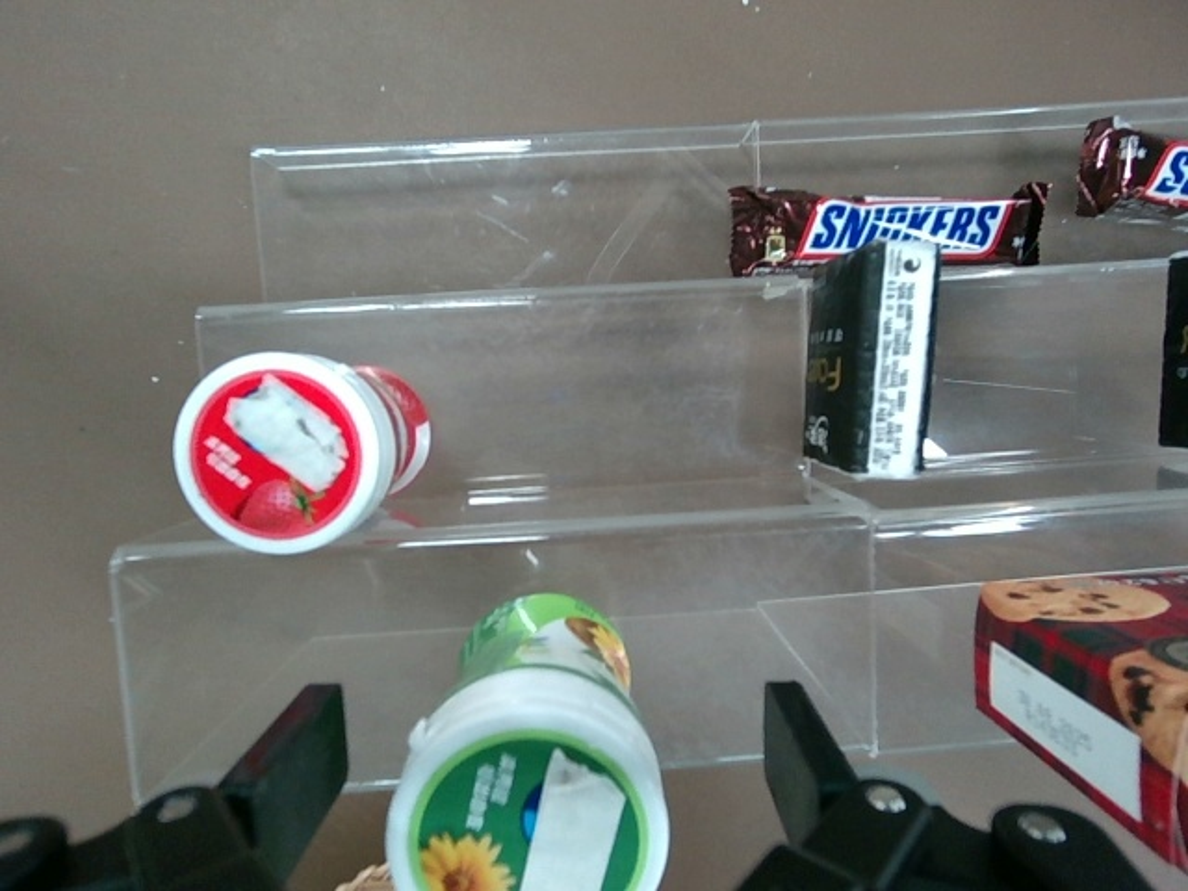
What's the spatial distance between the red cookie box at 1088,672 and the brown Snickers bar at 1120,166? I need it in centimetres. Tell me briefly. Approximately 26.2 cm.
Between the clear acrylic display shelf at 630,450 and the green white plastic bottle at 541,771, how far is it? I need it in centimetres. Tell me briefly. 18.9 cm or so.
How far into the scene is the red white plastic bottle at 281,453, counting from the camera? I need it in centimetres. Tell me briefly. Roughly 18.9 cm from the viewpoint.
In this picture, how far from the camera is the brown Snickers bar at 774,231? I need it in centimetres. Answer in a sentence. It's roughly 32.1 cm from the lens.
